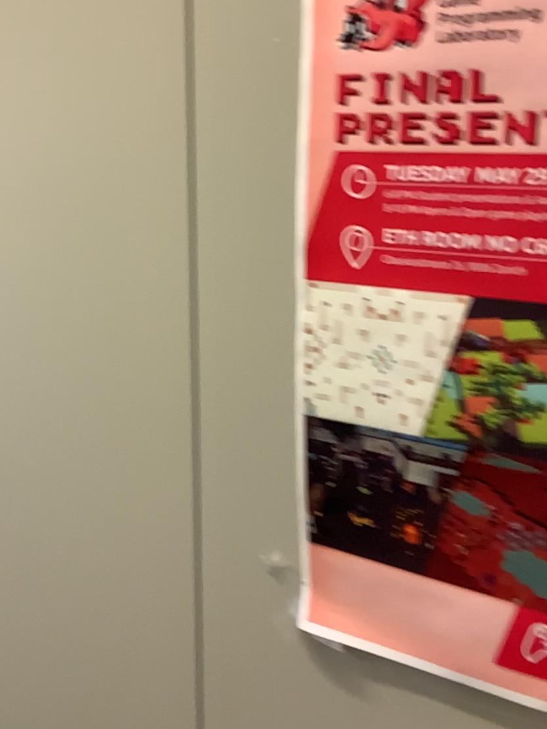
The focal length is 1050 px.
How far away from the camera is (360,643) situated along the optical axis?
66 cm

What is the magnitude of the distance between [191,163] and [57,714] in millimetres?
461

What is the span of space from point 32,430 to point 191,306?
191mm

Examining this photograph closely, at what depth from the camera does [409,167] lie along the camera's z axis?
1.88 ft

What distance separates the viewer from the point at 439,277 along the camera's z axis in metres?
0.58

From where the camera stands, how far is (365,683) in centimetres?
67

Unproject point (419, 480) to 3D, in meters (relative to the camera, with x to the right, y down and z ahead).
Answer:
(0.08, 0.07, 0.61)

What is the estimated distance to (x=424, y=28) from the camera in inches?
21.9

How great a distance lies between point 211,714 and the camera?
2.47 ft

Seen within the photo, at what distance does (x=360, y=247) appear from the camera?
60 cm

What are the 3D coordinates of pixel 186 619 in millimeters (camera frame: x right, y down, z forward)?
(-61, 178, 749)

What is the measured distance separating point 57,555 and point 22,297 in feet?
0.66

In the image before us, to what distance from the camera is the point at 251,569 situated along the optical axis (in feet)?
2.32

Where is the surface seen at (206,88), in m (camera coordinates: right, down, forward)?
(-0.04, -0.17, 0.65)

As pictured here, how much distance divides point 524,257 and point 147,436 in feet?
1.00

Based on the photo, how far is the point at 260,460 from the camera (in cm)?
68
